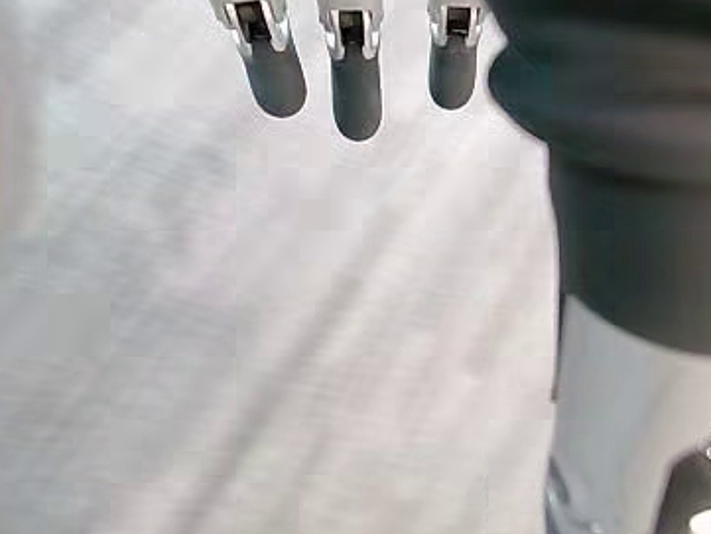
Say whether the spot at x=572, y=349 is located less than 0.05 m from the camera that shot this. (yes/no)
No
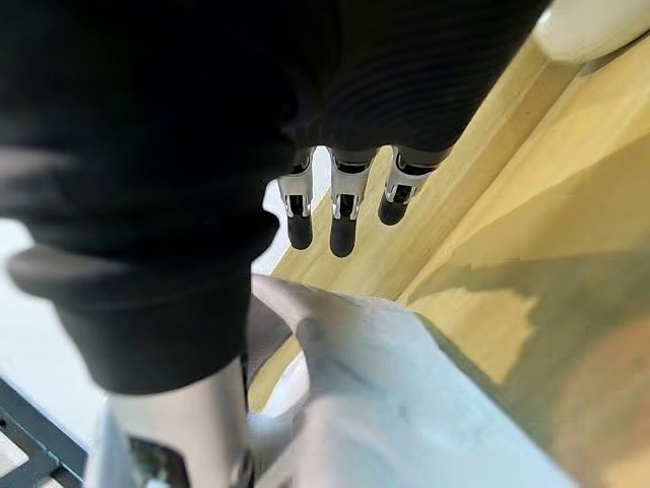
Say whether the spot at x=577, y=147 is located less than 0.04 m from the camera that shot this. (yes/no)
No
